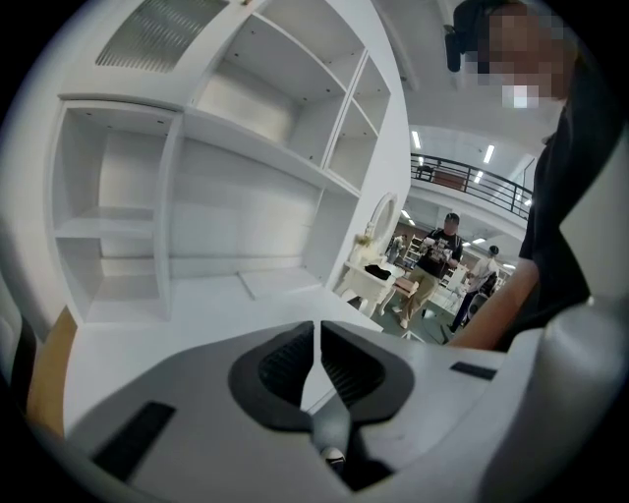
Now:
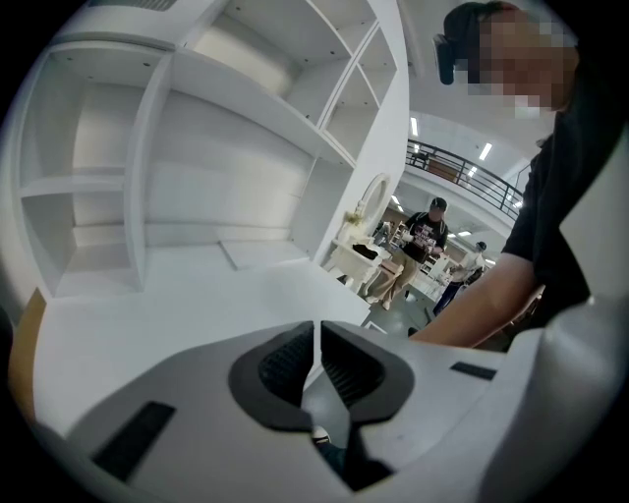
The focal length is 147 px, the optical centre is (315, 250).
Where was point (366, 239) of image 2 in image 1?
[378, 258]
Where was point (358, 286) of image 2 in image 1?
[372, 307]
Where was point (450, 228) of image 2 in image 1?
[464, 237]
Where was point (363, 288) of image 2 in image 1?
[378, 308]
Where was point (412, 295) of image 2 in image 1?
[430, 311]
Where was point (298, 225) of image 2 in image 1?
[310, 253]
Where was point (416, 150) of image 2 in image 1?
[420, 163]
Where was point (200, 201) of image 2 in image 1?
[219, 237]
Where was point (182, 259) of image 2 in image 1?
[204, 290]
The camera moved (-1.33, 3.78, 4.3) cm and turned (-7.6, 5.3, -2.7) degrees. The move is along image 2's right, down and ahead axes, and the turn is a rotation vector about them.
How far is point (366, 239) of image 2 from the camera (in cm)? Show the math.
Match in image 1: (378, 258)
Lens distortion: small
With the camera's turn undone = (378, 258) rotated by (7.6, -5.3, 2.7) degrees = (363, 241)
Disparity in x = 363 - 366 = -3 px, too small to triangulate
Depth ≈ 169.7 cm
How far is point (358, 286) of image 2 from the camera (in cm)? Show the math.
Match in image 1: (372, 307)
Lens distortion: small
With the camera's turn undone = (372, 307) rotated by (7.6, -5.3, 2.7) degrees = (353, 286)
Disparity in x = 353 - 358 = -5 px, too small to triangulate
Depth ≈ 130.2 cm
